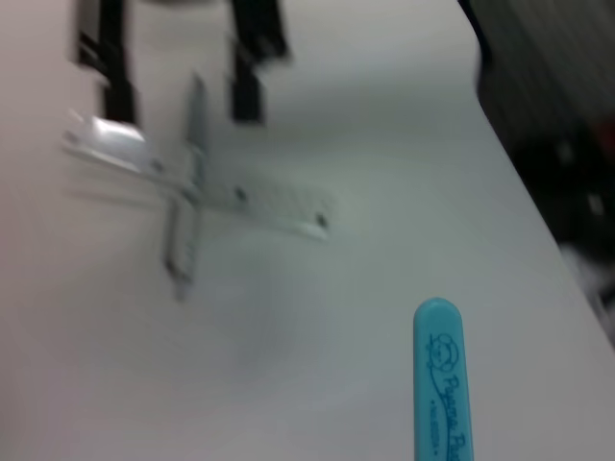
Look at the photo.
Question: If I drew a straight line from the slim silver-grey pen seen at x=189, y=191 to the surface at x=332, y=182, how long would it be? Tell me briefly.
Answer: Somewhere around 3.4 in.

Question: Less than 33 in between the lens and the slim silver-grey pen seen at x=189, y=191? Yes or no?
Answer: Yes

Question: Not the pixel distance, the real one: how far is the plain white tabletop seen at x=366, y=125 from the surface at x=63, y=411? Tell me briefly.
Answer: Roughly 9.4 in in a straight line.

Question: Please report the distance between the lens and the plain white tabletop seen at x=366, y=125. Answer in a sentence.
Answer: That's 14.8 in.

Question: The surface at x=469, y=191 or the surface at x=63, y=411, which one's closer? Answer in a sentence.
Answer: The surface at x=63, y=411 sits closer.

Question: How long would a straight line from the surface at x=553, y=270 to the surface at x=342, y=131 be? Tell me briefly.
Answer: About 5.9 in, straight-line.

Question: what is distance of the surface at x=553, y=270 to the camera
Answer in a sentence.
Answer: I'd estimate 13.4 in.

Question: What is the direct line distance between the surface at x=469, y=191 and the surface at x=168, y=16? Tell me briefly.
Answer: Close to 9.3 in.

